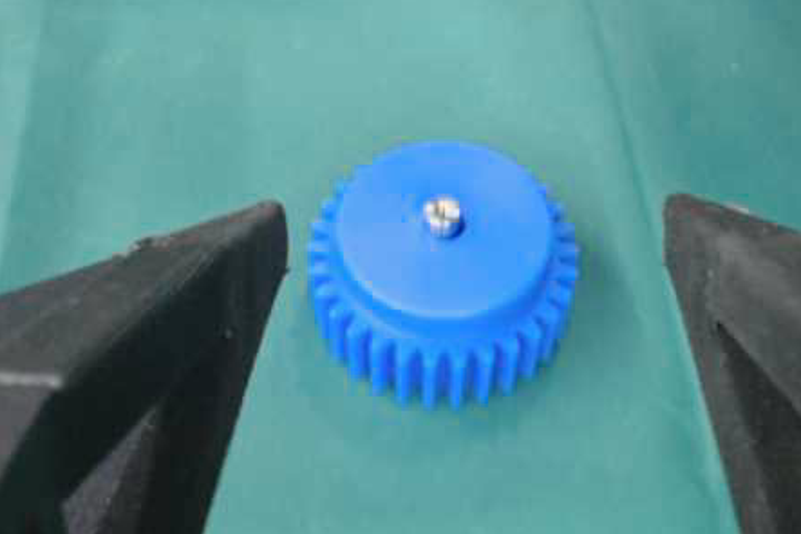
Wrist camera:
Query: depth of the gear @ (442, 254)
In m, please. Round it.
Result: 0.38 m
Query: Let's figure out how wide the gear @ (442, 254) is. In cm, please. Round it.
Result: 9 cm
